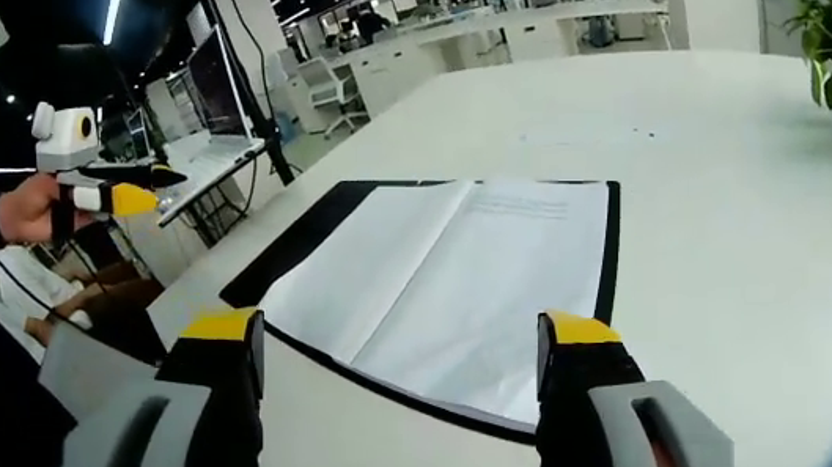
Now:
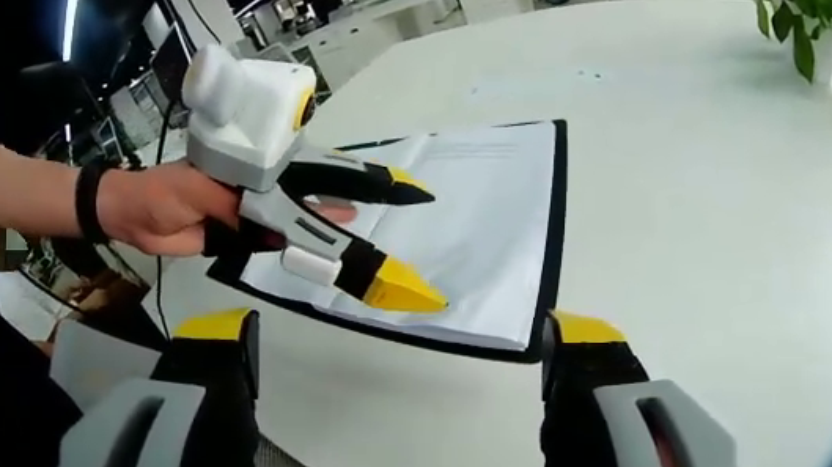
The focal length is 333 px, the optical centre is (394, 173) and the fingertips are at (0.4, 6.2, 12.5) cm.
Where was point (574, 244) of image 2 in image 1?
[623, 313]
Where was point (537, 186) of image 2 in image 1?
[588, 253]
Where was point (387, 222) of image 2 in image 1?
[425, 273]
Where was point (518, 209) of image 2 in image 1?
[567, 277]
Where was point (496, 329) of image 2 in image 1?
[533, 415]
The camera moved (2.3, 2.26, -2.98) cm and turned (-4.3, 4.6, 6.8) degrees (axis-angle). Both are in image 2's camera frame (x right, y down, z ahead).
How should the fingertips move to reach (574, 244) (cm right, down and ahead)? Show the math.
Same point in image 1: (623, 313)
Lens distortion: too large to triangulate
Estimated depth ≈ 25.5 cm
Right of the camera ≈ 15.7 cm
Down from the camera ≈ 6.2 cm
From the fingertips = (right, down, depth) − fingertips = (15.7, 6.2, 25.5) − (0.4, 6.2, 12.5) = (15.3, 0.0, 13.0) cm
Would the fingertips close on that exact spot? no
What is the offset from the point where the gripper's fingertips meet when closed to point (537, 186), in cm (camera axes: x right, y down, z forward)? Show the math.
Same point in image 1: (588, 253)
Lens distortion: too large to triangulate
Estimated depth ≈ 32.2 cm
Right of the camera ≈ 14.7 cm
Down from the camera ≈ 1.3 cm
From the fingertips = (right, down, depth) − fingertips = (14.7, 1.3, 32.2) − (0.4, 6.2, 12.5) = (14.3, -4.9, 19.7) cm
Would the fingertips close on that exact spot? no
